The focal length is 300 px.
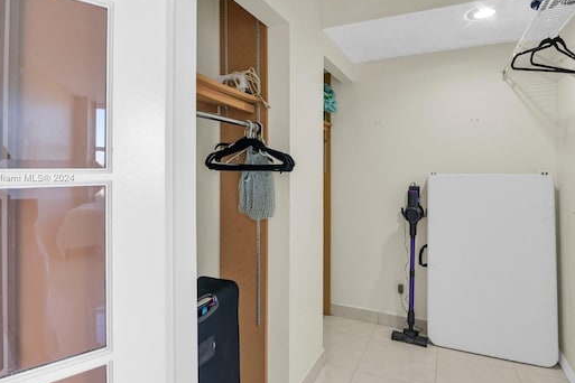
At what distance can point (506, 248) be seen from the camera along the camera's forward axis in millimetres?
2354

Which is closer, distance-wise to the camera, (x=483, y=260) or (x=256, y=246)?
(x=256, y=246)

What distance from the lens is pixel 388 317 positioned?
9.49 ft

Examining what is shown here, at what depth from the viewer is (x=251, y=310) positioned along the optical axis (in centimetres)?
185

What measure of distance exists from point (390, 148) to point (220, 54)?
5.74 feet

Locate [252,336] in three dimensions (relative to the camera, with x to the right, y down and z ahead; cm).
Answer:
(-21, 87, 186)

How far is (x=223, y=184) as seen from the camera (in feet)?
6.23

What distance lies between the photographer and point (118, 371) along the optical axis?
2.30 feet

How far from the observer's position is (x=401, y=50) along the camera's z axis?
2.60m

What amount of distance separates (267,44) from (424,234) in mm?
2086

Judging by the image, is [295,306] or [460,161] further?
[460,161]

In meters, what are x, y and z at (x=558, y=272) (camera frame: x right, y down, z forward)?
(2.03, 0.60, 2.29)

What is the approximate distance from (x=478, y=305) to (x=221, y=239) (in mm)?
2072

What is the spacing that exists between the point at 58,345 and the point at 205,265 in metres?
1.29

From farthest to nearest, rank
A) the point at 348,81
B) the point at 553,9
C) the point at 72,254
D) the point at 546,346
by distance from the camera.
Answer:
the point at 348,81
the point at 546,346
the point at 553,9
the point at 72,254

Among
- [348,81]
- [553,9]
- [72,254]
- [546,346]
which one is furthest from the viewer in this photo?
[348,81]

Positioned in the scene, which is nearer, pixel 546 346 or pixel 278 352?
pixel 278 352

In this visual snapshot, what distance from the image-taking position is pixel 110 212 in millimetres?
681

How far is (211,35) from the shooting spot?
1.86m

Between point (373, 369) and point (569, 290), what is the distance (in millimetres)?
1450

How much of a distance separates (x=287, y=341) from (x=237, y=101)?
1.38 metres

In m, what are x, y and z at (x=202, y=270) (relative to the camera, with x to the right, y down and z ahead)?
(-0.55, 0.50, 1.98)

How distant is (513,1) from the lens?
1820 millimetres
